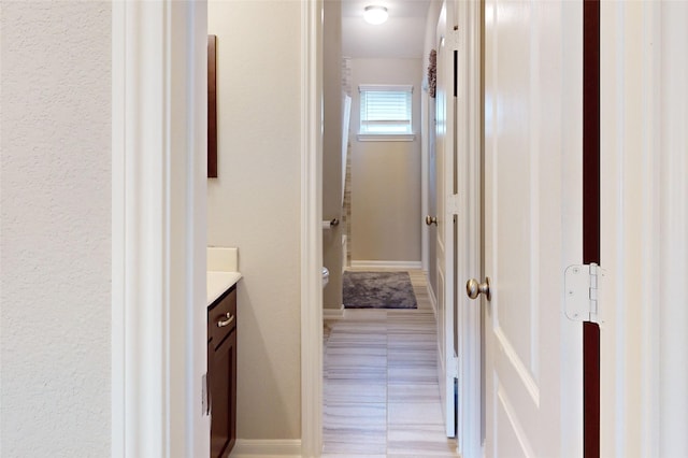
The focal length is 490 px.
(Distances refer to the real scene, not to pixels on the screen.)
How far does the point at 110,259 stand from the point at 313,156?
1492 mm

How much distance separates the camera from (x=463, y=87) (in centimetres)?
194

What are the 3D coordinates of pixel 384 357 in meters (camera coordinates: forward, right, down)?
(3.40, 0.28, 0.90)

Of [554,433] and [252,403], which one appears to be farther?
[252,403]

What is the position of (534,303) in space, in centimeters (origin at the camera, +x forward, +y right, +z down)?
(85, 33, 13)

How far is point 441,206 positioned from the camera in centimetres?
269

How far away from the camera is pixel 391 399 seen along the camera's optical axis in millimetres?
2729

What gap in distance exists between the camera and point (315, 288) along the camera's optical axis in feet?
6.83

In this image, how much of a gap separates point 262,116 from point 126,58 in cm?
155

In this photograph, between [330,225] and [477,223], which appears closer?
[477,223]

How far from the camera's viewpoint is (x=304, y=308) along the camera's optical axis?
6.84 ft

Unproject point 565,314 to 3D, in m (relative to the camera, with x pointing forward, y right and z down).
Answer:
(0.70, 0.32, 0.12)

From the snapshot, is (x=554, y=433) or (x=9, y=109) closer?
(x=9, y=109)

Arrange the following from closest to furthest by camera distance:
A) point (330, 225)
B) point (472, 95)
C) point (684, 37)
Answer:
point (684, 37)
point (472, 95)
point (330, 225)

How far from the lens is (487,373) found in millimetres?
1262

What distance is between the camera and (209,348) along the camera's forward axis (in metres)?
1.69

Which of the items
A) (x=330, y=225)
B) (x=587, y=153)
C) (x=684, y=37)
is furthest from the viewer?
(x=330, y=225)

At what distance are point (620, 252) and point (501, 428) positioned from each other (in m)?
0.66

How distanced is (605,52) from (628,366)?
0.40 meters

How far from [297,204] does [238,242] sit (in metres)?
0.31

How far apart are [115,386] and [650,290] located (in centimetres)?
64

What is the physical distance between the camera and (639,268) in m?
0.58

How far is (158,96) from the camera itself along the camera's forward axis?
0.56m
